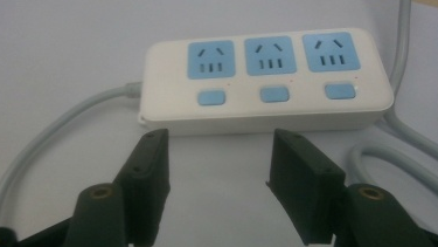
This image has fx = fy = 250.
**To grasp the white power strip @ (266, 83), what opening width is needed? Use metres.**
0.07 metres.

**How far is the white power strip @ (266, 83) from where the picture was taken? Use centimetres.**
17 centimetres.

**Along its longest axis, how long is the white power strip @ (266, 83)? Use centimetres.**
16 centimetres.

